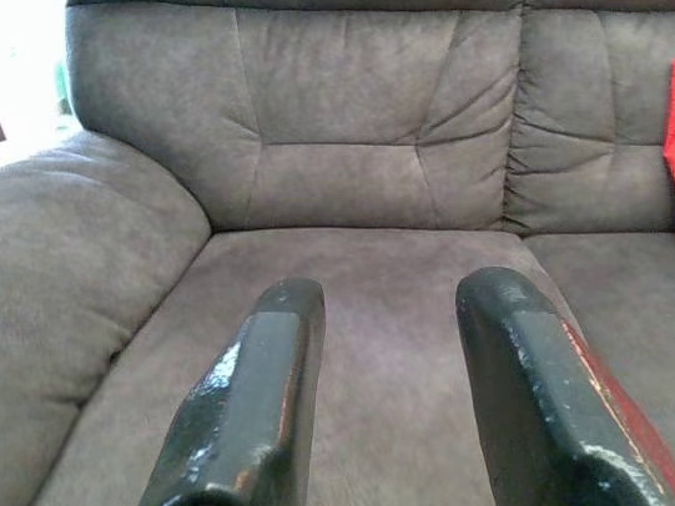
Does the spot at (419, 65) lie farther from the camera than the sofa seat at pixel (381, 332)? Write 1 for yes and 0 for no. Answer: 1
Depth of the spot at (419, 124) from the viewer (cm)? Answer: 71 cm
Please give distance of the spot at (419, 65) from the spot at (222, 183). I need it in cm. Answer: 33 cm
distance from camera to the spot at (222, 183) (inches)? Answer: 28 in
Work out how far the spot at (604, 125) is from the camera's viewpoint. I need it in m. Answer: 0.71 m
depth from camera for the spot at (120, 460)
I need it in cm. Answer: 40 cm
